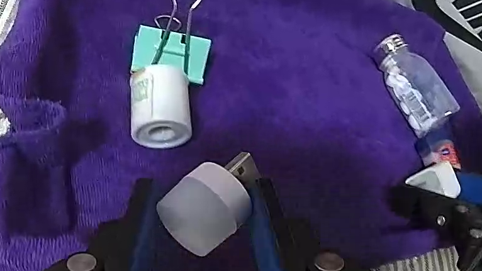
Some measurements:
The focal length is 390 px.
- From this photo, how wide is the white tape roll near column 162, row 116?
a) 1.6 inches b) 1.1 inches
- b)
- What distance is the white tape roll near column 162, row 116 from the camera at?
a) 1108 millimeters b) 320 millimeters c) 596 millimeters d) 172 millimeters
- d)
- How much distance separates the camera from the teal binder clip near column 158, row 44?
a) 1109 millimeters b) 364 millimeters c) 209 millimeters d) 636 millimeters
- c)
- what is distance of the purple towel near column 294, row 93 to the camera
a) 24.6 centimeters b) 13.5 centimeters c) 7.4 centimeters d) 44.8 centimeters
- a)
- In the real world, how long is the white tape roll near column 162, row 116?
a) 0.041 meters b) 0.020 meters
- a)
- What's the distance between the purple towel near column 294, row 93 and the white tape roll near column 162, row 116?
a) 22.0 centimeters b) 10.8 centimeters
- b)
